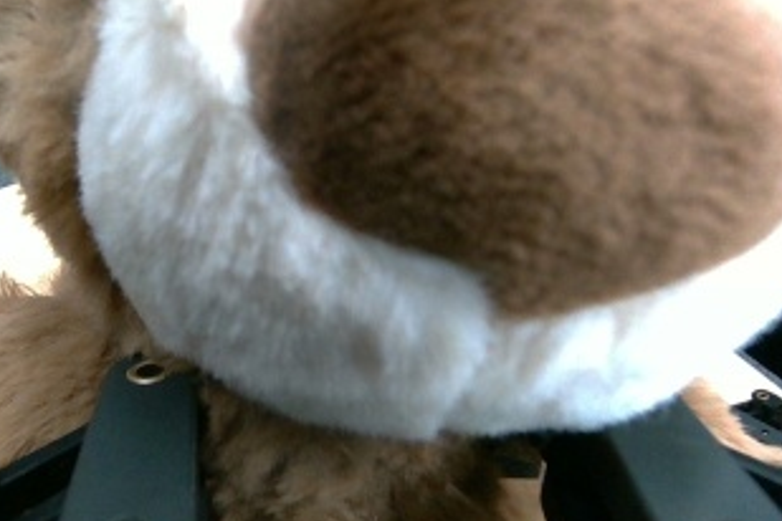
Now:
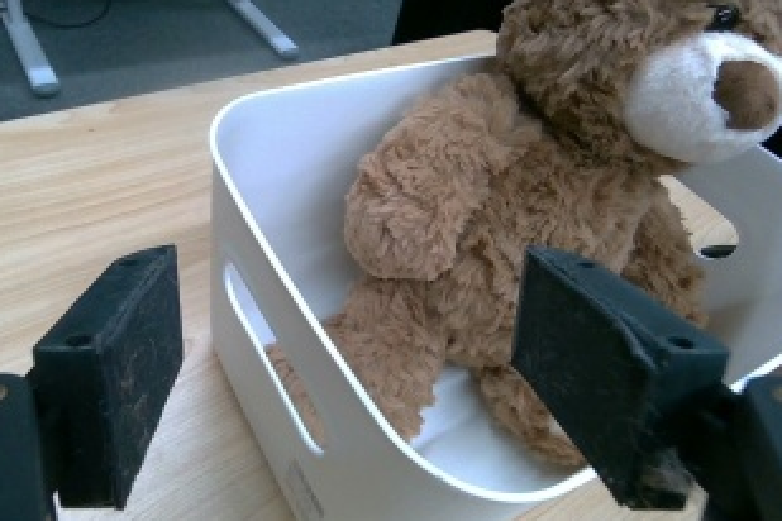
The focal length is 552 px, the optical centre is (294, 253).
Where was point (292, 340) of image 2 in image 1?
out of view
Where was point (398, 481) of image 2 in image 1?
out of view
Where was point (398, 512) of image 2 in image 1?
out of view
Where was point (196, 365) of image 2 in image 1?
out of view
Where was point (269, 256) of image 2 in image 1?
out of view
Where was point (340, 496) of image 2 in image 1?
out of view
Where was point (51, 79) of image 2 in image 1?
out of view
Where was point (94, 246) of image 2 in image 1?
out of view
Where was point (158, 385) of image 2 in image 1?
on the gripper
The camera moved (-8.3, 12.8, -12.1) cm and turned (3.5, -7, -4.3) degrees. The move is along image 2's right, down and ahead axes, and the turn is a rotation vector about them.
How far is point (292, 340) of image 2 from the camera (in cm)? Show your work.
Same point in image 1: out of view, so can't triangulate
Depth ≈ 17.6 cm
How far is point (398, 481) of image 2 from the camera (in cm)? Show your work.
Same point in image 1: out of view, so can't triangulate
Depth ≈ 14.7 cm
